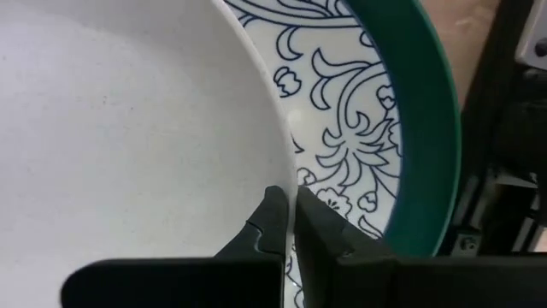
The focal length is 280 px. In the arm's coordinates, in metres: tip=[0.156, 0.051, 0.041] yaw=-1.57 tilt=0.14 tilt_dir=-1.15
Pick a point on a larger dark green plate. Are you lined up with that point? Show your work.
Larger dark green plate: pixel (423, 112)
Spot straight below the gripper: (283, 168)
Offset right in the image ≈ 0.071 m
Offset up in the image ≈ 0.028 m
Image right, in the arm's axes = (cos(yaw), sin(yaw)) = (cos(-1.57), sin(-1.57)) = (0.001, -1.000)
Image up, in the arm's axes = (-sin(yaw), cos(yaw)) = (1.000, 0.001)
Move = offset right × image right + offset up × image up = 0.071 × (0.001, -1.000) + 0.028 × (1.000, 0.001) = (0.028, -0.071) m
Goal = tip + move = (0.156, 0.051) + (0.028, -0.071) = (0.184, -0.020) m
Distance to move = √(0.028² + (-0.071)²) = 0.076 m
Lined up (within 0.02 m)? 0.076 ≥ 0.02, so no
